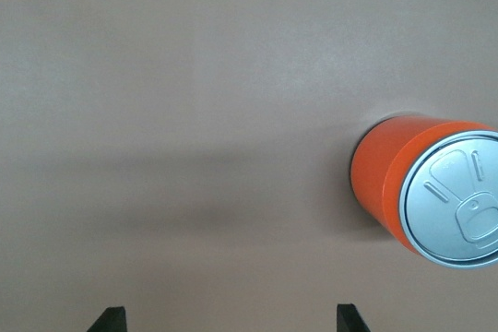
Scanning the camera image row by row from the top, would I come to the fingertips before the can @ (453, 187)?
no
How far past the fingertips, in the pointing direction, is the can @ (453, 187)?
~247 millimetres
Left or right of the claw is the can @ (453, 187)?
right
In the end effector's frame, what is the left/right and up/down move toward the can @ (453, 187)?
right by 241 millimetres, up by 23 millimetres
